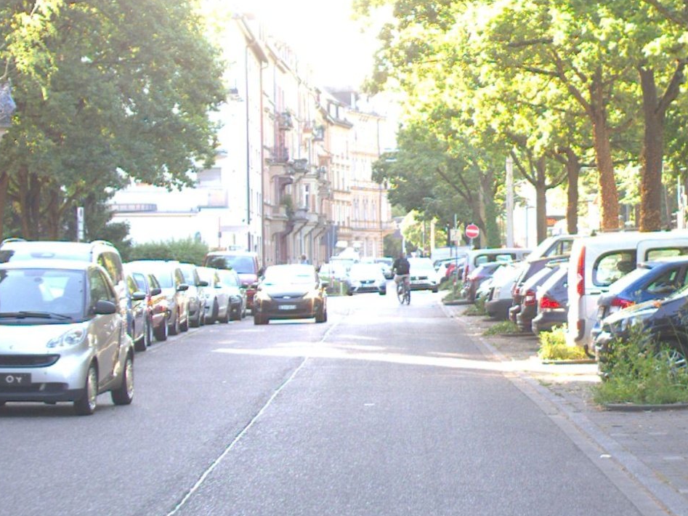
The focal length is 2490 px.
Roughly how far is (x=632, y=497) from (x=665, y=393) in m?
8.12

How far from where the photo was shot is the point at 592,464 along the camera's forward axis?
59.5 ft

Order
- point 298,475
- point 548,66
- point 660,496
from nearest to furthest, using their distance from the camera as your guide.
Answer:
point 660,496 < point 298,475 < point 548,66

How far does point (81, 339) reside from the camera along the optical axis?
81.8ft

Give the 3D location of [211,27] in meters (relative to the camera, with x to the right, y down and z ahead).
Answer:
(-4.25, -7.34, 80.10)

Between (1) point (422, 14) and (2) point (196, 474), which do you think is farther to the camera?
(1) point (422, 14)

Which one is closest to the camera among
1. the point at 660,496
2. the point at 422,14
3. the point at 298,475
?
the point at 660,496

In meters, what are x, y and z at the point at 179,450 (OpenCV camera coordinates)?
(-1.32, 1.54, 20.04)

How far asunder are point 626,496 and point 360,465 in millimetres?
2950

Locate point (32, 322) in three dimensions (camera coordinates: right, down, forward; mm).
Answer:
(-3157, 650, 25351)

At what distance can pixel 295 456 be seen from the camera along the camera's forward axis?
62.4ft

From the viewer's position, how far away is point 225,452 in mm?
19696

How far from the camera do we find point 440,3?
5847 centimetres

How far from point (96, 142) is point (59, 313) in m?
44.8

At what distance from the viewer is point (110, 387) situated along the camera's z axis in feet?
82.3

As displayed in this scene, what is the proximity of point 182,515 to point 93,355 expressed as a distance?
10.2 m

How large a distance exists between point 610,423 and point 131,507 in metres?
7.74

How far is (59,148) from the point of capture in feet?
225

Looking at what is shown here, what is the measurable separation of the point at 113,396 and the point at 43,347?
2.78 ft

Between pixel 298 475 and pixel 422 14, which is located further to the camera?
pixel 422 14

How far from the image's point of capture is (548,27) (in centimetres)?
5074

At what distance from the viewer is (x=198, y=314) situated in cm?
5211

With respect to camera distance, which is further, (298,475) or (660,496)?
(298,475)
